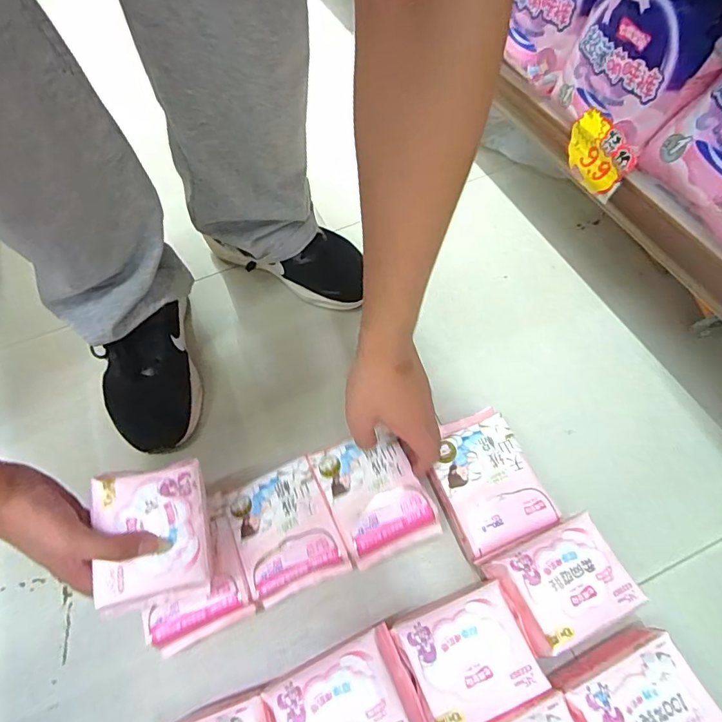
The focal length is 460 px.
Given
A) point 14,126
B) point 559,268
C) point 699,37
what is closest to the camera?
point 14,126

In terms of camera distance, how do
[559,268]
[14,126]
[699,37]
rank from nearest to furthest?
[14,126] → [699,37] → [559,268]

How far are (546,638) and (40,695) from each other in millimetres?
474

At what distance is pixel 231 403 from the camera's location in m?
0.592

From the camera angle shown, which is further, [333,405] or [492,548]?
[333,405]

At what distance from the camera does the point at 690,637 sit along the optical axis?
0.432 metres

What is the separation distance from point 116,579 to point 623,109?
66.7 centimetres

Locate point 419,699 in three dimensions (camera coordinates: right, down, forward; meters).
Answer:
(0.049, 0.283, 0.385)

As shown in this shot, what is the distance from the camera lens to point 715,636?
0.430 m

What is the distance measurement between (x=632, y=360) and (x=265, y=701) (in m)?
0.551

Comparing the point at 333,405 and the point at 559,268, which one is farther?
the point at 559,268

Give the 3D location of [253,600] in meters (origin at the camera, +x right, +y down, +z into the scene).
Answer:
(-0.100, 0.222, 0.428)

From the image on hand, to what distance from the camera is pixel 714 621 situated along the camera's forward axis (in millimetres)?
436

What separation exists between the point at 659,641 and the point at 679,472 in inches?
7.87

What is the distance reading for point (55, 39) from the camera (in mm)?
378

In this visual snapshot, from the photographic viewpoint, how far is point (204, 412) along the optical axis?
0.588 meters

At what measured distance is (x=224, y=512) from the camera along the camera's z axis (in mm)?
470

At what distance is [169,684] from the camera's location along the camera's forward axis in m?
0.447

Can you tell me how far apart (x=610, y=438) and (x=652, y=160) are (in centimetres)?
31.0

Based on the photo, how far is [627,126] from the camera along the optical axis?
505mm

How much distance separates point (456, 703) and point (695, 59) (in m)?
0.617

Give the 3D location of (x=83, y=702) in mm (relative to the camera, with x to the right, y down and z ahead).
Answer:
(-264, 325, 438)

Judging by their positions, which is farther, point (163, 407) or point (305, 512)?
point (163, 407)
